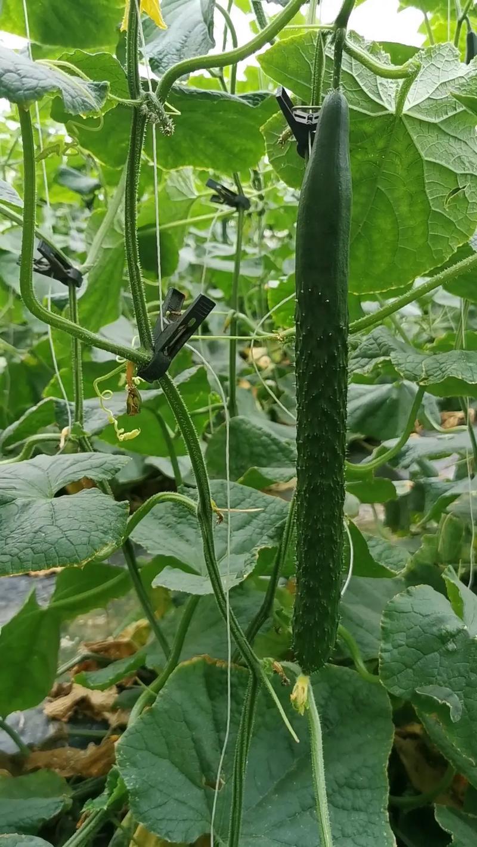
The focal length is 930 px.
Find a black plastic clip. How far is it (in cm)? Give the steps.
Pixel: (174, 330)
Edge pixels: (146, 380), (199, 294)
Apparent size = √((199 - 146)² + (380 - 294)²) = 101 px
Physical size ≈ 5.4 cm
Depth = focal length · physical size / apparent size = 930 · 5.4 / 101 = 49.7 cm
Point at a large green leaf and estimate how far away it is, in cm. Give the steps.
Pixel: (186, 545)
Edge pixels: (154, 555), (286, 511)
Apparent size = √((286 - 154)² + (555 - 511)²) = 139 px
Physical size ≈ 10.2 cm
Depth = focal length · physical size / apparent size = 930 · 10.2 / 139 = 68.2 cm
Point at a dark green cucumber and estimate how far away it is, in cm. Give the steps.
Pixel: (323, 383)
Edge pixels: (310, 672), (327, 96)
Apparent size = √((327 - 310)² + (672 - 96)²) = 576 px
Physical size ≈ 30.0 cm
Depth = focal length · physical size / apparent size = 930 · 30.0 / 576 = 48.4 cm
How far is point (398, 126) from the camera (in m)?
0.636
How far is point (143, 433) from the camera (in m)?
0.887
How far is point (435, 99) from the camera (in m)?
0.626
